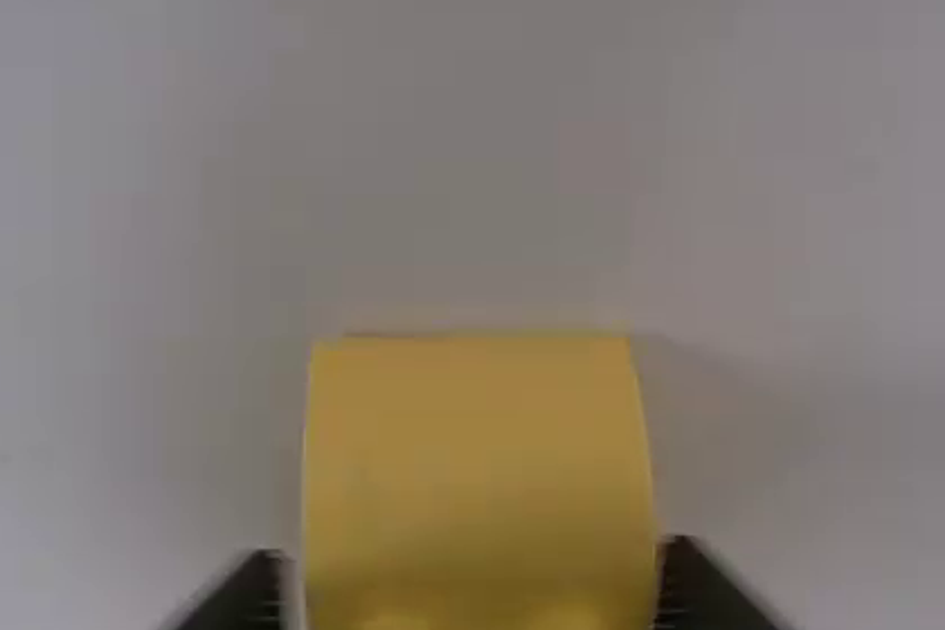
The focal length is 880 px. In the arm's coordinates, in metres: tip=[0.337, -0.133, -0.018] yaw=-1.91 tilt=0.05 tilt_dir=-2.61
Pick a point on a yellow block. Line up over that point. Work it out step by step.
Yellow block: at (478, 455)
Where the gripper would land: (473, 592)
Offset right in the picture ≈ 0.001 m
Offset up in the picture ≈ 0.025 m
Picture right, in the arm's axes = (cos(yaw), sin(yaw)) = (cos(-1.91), sin(-1.91)) = (-0.333, -0.943)
Picture up, in the arm's axes = (-sin(yaw), cos(yaw)) = (0.943, -0.333)
Move = offset right × picture right + offset up × picture up = 0.001 × (-0.333, -0.943) + 0.025 × (0.943, -0.333) = (0.023, -0.009) m
Target = tip + move = (0.337, -0.133) + (0.023, -0.009) = (0.360, -0.142) m
Length of the move = √(0.023² + (-0.009)²) = 0.025 m
Lined up already (within 0.02 m)? 0.025 ≥ 0.02, so no
